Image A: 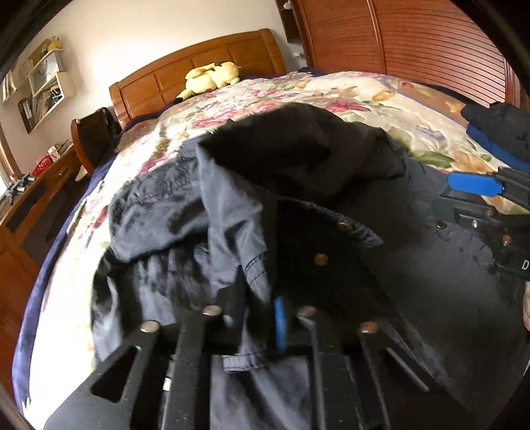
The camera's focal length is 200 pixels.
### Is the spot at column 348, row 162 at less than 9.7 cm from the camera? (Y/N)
N.

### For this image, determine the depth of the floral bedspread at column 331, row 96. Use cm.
56.4

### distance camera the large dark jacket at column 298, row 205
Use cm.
13.7

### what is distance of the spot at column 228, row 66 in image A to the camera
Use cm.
103.4

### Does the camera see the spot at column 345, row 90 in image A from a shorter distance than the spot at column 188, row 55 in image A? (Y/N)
Y.

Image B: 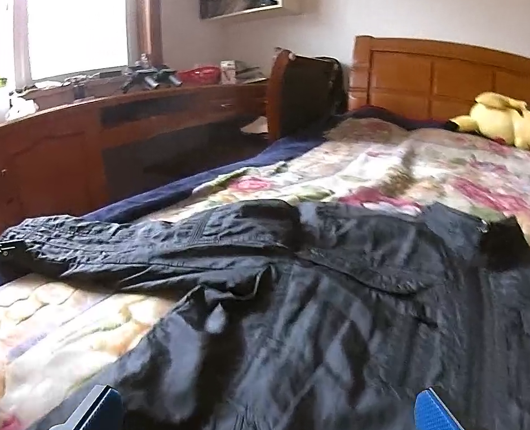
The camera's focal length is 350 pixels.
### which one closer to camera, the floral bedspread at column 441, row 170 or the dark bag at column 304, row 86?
floral bedspread

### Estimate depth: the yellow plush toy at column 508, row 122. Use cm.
112.0

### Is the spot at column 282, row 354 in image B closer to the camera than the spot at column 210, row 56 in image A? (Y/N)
Y.

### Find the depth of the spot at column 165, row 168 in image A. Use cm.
33.4

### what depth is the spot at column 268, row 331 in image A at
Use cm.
9.1

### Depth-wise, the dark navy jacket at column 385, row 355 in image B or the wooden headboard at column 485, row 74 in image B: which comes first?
dark navy jacket

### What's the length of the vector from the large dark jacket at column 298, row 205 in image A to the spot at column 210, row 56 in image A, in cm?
165.7

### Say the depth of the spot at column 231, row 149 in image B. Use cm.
148.9

